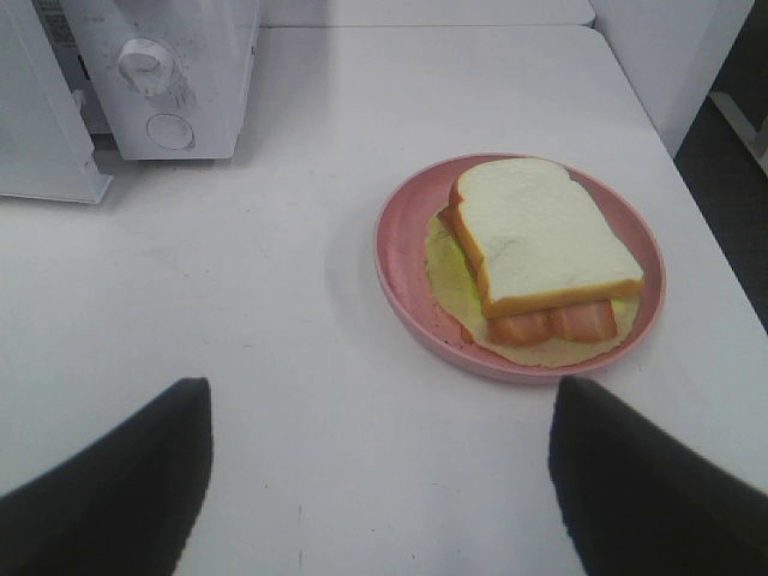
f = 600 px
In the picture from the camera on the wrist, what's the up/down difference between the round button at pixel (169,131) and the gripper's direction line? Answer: 0.1cm up.
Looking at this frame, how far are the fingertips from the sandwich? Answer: Approximately 29.4cm.
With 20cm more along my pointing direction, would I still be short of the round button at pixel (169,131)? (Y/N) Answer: Y.
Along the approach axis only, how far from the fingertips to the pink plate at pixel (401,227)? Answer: Approximately 34.6cm.
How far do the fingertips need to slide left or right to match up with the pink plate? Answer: 2.1cm to the right.
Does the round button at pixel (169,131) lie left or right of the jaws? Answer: Left.
